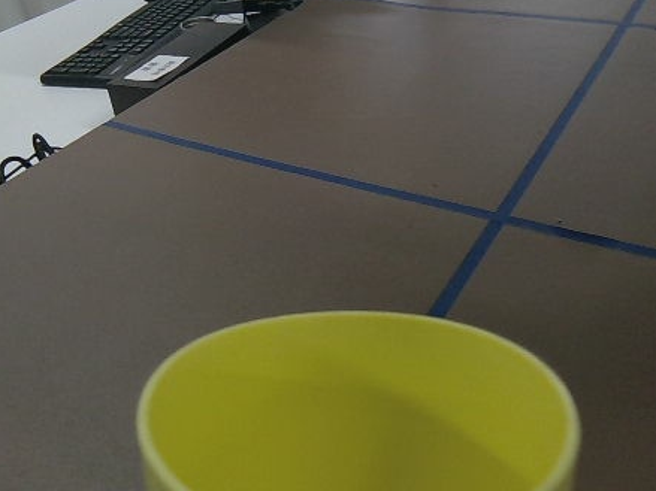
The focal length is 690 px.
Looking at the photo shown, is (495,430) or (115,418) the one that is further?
(115,418)

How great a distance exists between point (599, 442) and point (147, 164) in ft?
1.36

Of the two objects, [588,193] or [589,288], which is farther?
[588,193]

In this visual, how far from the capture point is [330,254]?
1.559 ft

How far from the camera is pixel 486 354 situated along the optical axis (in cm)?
14.8

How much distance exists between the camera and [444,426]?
0.15 meters

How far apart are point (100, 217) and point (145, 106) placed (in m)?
0.20

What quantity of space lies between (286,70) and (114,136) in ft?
0.65

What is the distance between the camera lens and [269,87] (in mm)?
704

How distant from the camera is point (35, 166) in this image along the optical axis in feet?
2.00

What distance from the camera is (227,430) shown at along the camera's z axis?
0.15 meters

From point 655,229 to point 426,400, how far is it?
1.222 feet

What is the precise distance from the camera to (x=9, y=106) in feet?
3.02

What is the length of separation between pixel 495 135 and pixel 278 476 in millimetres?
480

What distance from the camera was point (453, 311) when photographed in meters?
0.42

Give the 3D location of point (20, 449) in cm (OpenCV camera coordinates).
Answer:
(-16.1, 10.7, 36.3)

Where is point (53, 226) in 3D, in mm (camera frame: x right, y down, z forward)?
(-215, -15, 532)

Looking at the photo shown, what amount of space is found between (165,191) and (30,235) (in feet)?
0.35

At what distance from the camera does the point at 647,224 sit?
1.548 feet

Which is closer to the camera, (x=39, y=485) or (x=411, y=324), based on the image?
(x=411, y=324)

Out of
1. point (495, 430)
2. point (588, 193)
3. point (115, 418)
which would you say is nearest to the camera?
point (495, 430)

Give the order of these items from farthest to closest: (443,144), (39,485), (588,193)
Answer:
(443,144) → (588,193) → (39,485)

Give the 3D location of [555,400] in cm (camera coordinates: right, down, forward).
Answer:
(4.2, 2.9, 13.3)
